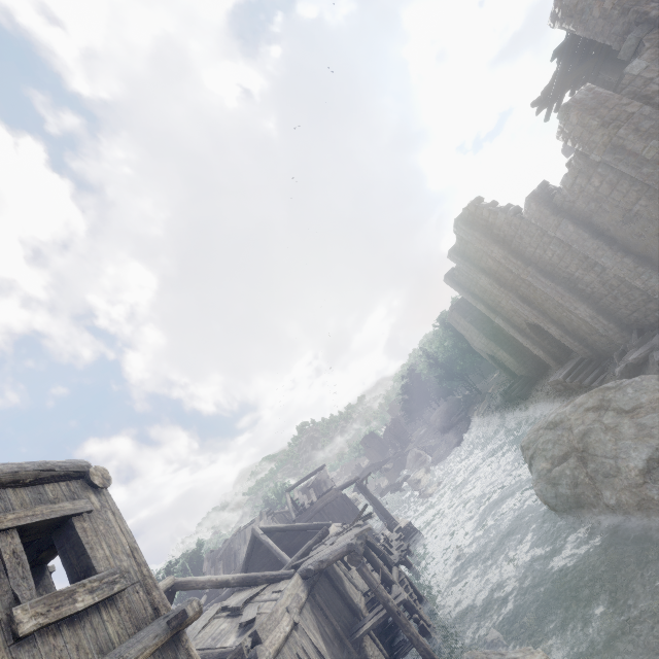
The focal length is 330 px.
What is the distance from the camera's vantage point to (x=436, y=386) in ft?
208

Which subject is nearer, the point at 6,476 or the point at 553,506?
the point at 6,476

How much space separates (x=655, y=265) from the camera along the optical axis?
14.1 m

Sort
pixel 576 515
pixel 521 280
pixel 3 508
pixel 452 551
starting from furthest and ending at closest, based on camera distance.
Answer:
pixel 521 280 → pixel 452 551 → pixel 576 515 → pixel 3 508

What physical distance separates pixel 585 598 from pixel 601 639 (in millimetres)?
1604

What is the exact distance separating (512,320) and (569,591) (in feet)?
69.5

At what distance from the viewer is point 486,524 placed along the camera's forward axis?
19562 millimetres

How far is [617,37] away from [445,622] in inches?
996

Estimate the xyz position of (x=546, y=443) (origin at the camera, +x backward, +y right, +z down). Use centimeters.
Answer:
(-1427, 938, 493)

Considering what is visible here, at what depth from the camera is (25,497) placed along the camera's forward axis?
4.53m

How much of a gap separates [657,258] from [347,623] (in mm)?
19728

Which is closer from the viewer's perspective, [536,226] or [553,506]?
[553,506]

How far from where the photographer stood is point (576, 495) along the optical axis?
40.2 feet

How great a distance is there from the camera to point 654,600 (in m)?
8.45

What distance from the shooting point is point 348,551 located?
13.2 metres

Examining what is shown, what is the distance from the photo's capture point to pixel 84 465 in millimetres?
5559

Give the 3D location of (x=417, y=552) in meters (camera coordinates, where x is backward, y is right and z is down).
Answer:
(-24.38, 6.51, 16.49)

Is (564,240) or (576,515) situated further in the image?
(564,240)

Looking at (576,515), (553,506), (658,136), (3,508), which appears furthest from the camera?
(553,506)

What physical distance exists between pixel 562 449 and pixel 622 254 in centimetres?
896

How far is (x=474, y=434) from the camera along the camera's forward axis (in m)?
41.3

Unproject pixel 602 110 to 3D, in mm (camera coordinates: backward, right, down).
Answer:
(-11383, 9444, -7559)

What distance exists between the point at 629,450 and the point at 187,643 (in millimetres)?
12952
